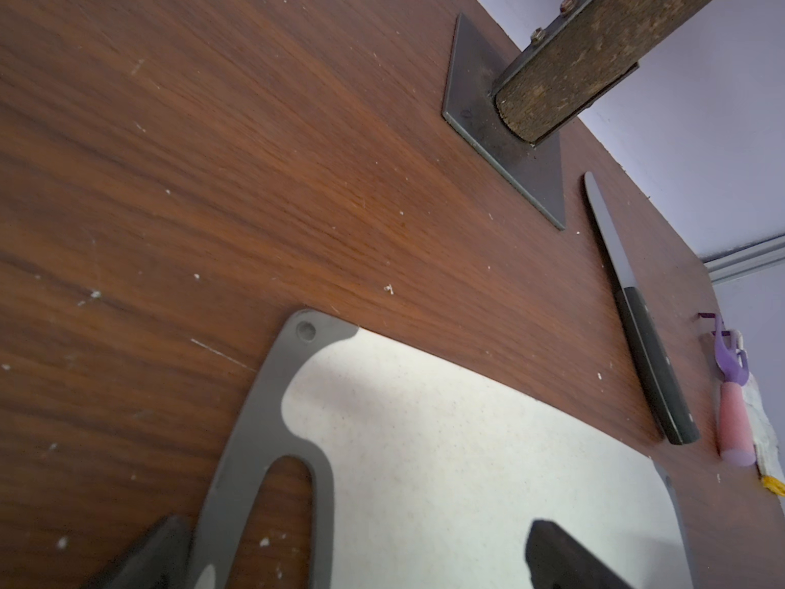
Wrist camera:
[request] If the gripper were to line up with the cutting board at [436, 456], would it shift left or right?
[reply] Right
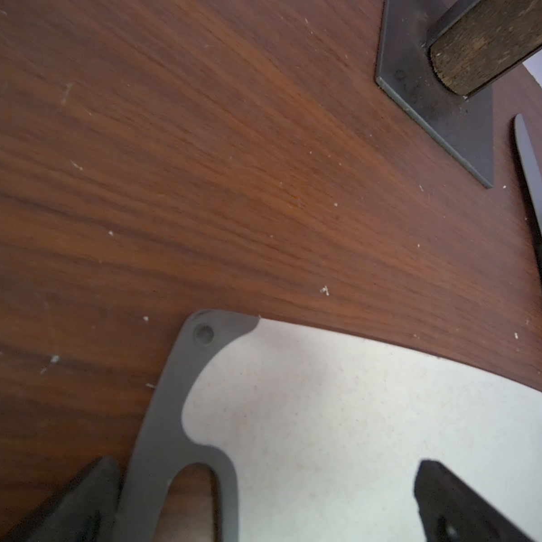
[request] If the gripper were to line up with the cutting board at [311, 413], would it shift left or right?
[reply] Right
